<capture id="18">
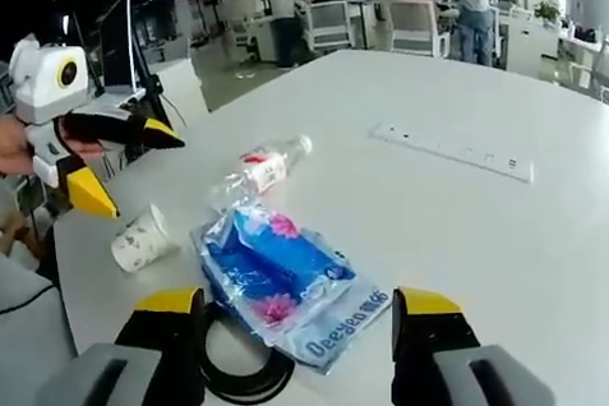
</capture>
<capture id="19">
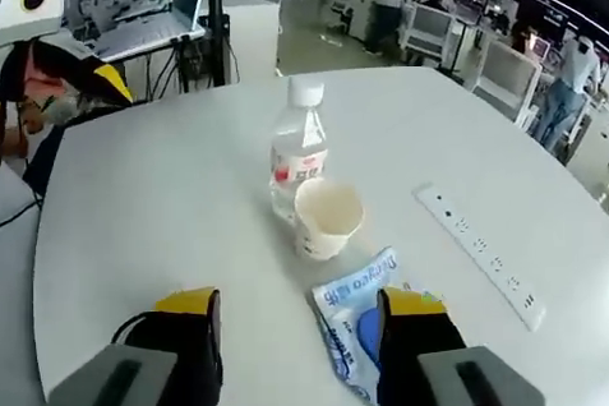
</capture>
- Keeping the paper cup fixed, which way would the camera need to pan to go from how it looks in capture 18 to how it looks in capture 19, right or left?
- Left
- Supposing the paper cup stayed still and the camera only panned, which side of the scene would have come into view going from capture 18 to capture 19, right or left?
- Left
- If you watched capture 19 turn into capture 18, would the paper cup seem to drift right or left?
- Left
